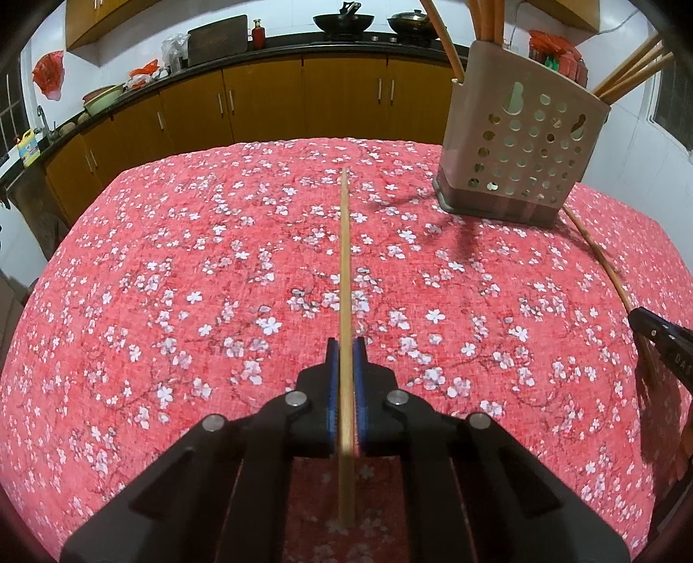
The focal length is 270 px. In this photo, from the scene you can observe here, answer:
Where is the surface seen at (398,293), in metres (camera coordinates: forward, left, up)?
(0.153, -0.031, -0.006)

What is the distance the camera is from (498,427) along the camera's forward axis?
0.062 metres

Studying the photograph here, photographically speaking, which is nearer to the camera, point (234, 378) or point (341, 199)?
point (234, 378)

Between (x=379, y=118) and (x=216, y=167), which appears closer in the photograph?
(x=216, y=167)

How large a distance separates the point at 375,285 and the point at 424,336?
4.2cm

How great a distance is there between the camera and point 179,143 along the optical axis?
42.98 inches

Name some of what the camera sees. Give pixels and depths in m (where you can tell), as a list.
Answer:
- perforated utensil holder (519, 143): 0.147 m
- chopstick (345, 259)
- bench (173, 282): 0.155 m

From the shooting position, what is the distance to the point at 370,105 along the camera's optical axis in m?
1.057

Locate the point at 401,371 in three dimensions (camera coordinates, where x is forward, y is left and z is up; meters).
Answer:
(0.124, -0.028, -0.044)

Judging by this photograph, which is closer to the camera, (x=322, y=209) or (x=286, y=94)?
(x=322, y=209)

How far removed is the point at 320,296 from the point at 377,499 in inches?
4.36

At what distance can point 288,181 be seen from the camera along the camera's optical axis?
231 millimetres

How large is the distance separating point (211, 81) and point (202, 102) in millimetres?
121

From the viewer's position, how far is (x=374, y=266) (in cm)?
16.6

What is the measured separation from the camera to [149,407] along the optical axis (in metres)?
0.102

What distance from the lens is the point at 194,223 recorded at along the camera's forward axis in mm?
196

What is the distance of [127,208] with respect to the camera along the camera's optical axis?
8.70 inches

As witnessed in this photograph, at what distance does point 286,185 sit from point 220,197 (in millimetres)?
64
